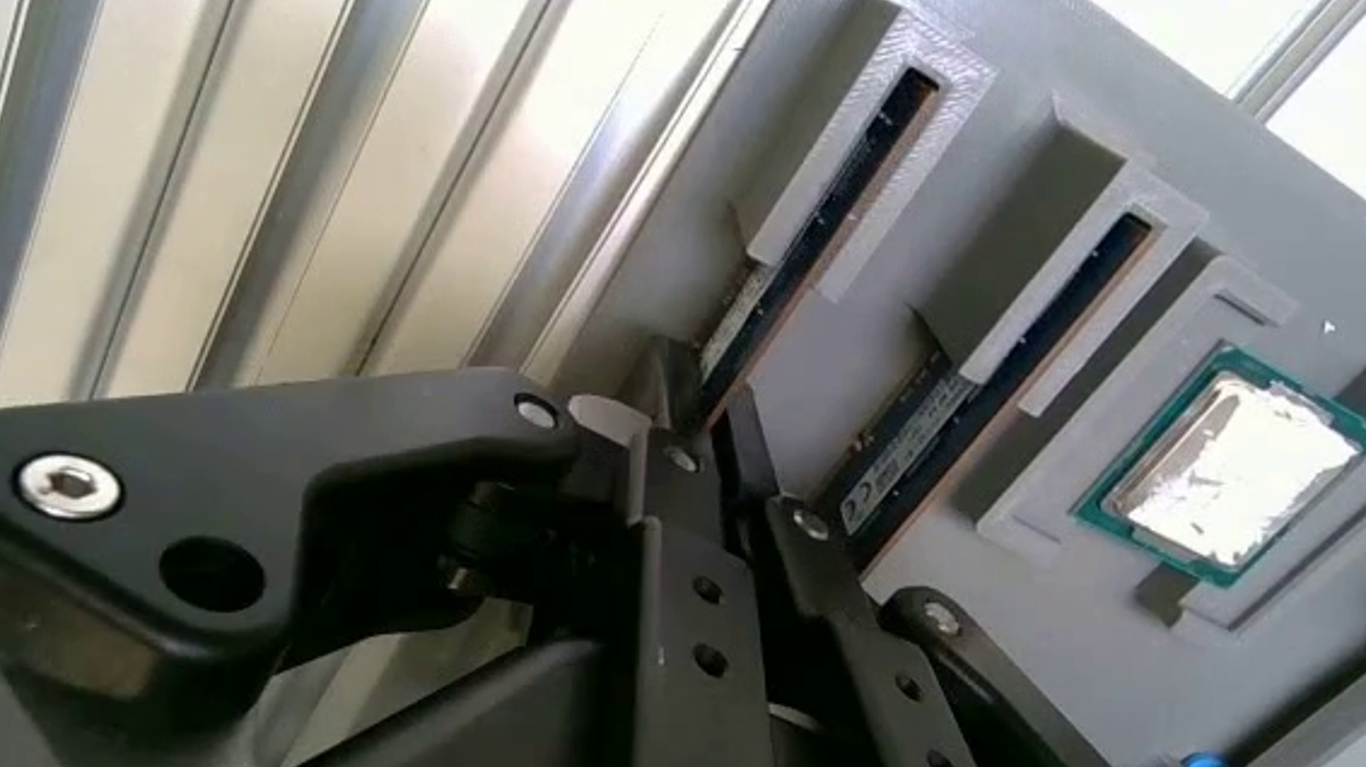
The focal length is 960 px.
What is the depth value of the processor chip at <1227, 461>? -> 15.6 cm
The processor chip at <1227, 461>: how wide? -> 3.5 cm
